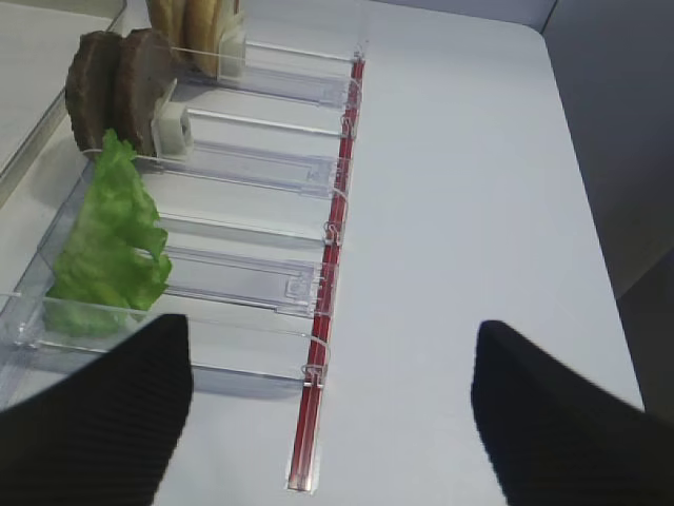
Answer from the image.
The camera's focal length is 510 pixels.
In the gripper frame, how far must I translate up or down so I'm aligned with the red strip at (x=321, y=349)? -> Estimate: 11.3 centimeters down.
What's the lateral misalignment of the red strip at (x=321, y=349) relative to the jaws? -> Close to 1.0 centimeters left.
How far must the end effector move forward until its tips are level with the red strip at (x=321, y=349)? -> I'd say 16.5 centimeters.
